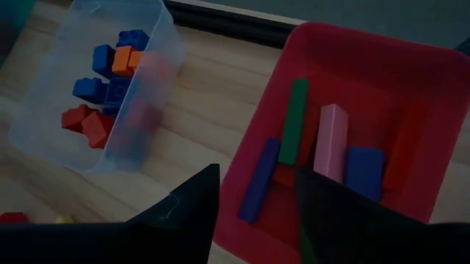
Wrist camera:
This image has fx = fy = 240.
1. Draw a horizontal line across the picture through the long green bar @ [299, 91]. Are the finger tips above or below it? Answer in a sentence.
In the picture, the finger tips are below the long green bar @ [299, 91].
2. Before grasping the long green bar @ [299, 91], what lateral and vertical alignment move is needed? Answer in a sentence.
The horizontal and vertical correction to target the long green bar @ [299, 91] is 4.1 cm right and 1.8 cm up.
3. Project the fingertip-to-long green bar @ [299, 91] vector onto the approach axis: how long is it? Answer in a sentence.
Along the gripper's pointing direction, the long green bar @ [299, 91] lies ahead of the fingertips by 10.7 cm.
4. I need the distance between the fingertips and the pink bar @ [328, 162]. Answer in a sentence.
The pink bar @ [328, 162] lies roughly 9.9 cm from the fingertips.
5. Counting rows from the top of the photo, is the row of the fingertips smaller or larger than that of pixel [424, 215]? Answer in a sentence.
The row number is smaller for the fingertips.
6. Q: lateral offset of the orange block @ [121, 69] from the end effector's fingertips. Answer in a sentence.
Lining my fingers up with the orange block @ [121, 69] takes a sideways move of 14.3 cm left.
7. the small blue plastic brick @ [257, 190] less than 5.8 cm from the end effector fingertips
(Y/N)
N.
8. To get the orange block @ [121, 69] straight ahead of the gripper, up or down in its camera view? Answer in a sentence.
Seen from the hand camera, aiming at the orange block @ [121, 69] calls for a shift up.
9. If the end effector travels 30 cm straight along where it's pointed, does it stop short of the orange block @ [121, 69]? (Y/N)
N.
